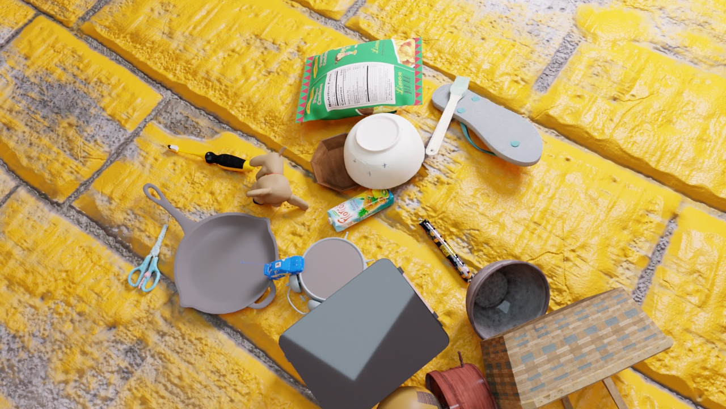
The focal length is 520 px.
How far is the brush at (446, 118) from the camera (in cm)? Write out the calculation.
Edge pixels: (464, 76), (427, 155)
True size parallel to the image plane: about 17.1 cm
Apparent size = sqrt((464 - 427)^2 + (155 - 76)^2) = 87 px
Distance from the camera = focal length * true size / apparent size = 520 * 17.1 / 87 = 102.2 cm
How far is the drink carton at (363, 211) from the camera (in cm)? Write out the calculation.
Edge pixels: (329, 223), (391, 191)
True size parallel to the image plane: about 12.8 cm
Apparent size = sqrt((391 - 329)^2 + (223 - 191)^2) = 70 px
Distance from the camera = focal length * true size / apparent size = 520 * 12.8 / 70 = 95.1 cm
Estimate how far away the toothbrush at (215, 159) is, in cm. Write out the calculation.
Edge pixels: (168, 148), (252, 167)
True size parallel to the image plane: about 17.5 cm
Apparent size = sqrt((252 - 168)^2 + (167 - 148)^2) = 86 px
Distance from the camera = focal length * true size / apparent size = 520 * 17.5 / 86 = 105.8 cm
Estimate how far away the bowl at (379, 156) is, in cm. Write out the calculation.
Edge pixels: (343, 150), (425, 150)
True size parallel to the image plane: about 15.0 cm
Apparent size = 425 - 343 = 82 px
Distance from the camera = focal length * true size / apparent size = 520 * 15.0 / 82 = 95.1 cm
